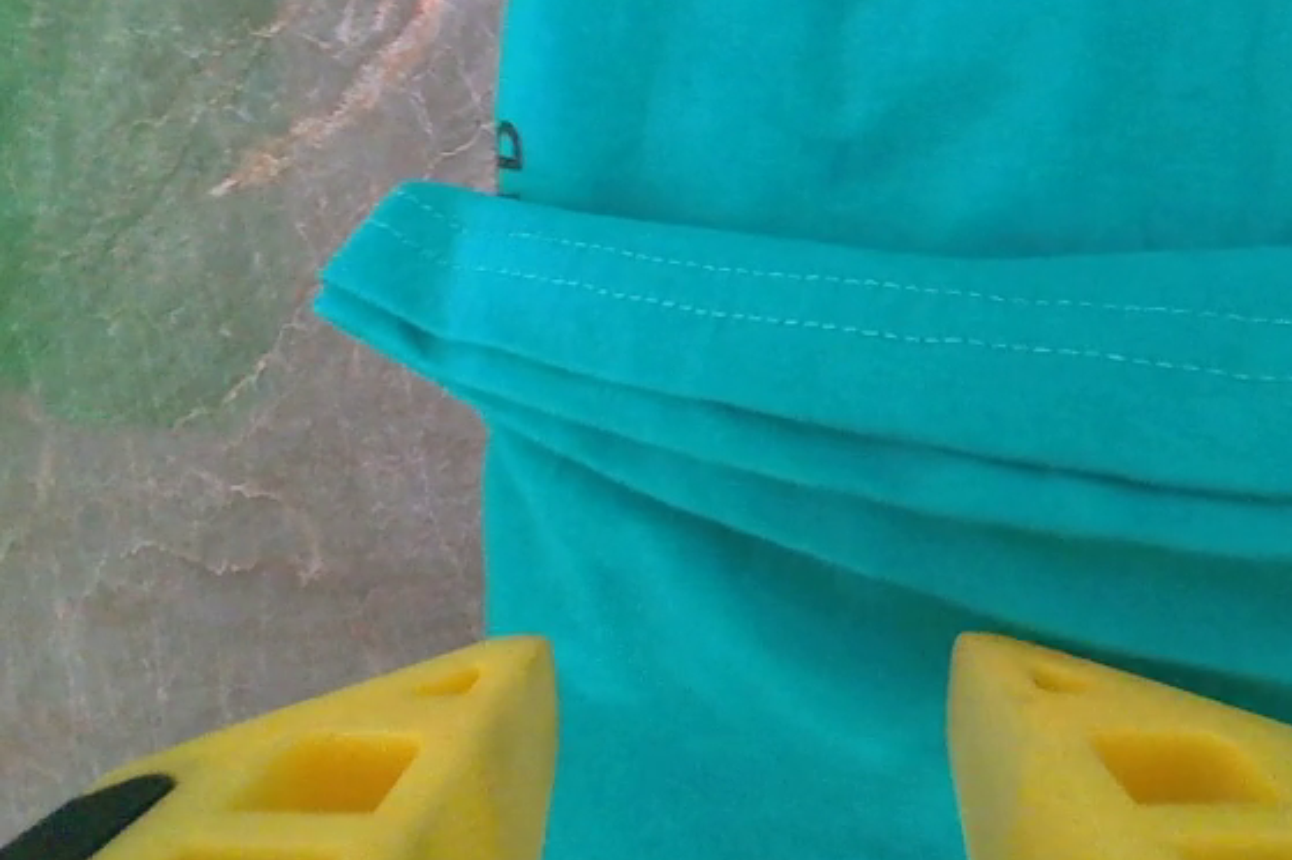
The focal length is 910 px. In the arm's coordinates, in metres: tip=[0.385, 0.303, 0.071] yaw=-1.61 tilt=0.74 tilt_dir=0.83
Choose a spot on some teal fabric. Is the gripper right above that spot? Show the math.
Teal fabric: pixel (983, 253)
Going straight down, the gripper lands at: (878, 607)
Gap right in the image: about 0.010 m
Gap up in the image: about 0.046 m
Image right, in the arm's axes = (cos(yaw), sin(yaw)) = (cos(-1.61), sin(-1.61)) = (-0.039, -0.999)
Image up, in the arm's axes = (-sin(yaw), cos(yaw)) = (0.999, -0.039)
Move = gap right * image right + gap up * image up = 0.010 * (-0.039, -0.999) + 0.046 * (0.999, -0.039) = (0.046, -0.012) m
Target = tip + move = (0.385, 0.303) + (0.046, -0.012) = (0.431, 0.291) m
Distance to move = sqrt(0.046^2 + (-0.012)^2) = 0.048 m
Lined up (within 0.02 m)? 0.048 >= 0.02, so no
